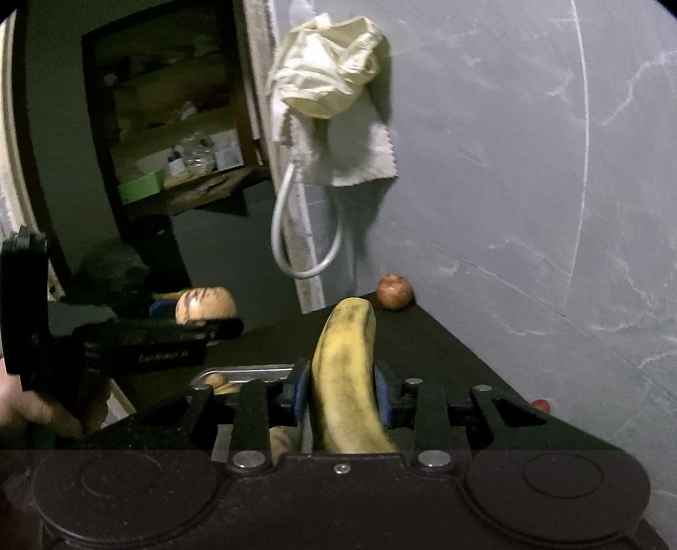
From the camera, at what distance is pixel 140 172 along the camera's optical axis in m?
1.635

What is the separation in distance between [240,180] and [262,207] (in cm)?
13.8

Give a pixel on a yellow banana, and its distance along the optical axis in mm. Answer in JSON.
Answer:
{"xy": [347, 380], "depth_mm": 118}

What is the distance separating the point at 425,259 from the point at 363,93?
1.051 feet

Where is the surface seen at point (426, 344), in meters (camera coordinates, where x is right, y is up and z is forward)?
(0.138, -0.088, 0.501)

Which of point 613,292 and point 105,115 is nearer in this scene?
point 613,292

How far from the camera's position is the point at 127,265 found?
1419 mm

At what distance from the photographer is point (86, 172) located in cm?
135.4

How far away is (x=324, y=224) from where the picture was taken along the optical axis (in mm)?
829

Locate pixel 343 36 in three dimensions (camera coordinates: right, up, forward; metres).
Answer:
(0.001, 0.402, 0.382)

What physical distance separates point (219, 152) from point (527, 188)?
1.890 m

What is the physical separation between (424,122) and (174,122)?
1.866 m

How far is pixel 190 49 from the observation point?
1.370 metres

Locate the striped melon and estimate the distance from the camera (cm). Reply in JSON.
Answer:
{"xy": [206, 305], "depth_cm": 24.8}

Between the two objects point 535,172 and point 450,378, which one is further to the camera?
point 450,378

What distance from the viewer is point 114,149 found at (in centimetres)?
144.4

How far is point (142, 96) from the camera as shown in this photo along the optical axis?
140.0 centimetres

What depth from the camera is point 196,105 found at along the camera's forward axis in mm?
1592

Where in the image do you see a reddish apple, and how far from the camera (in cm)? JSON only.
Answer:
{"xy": [394, 292], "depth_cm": 56.1}

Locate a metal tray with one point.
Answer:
(245, 375)

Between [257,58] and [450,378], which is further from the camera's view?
[257,58]
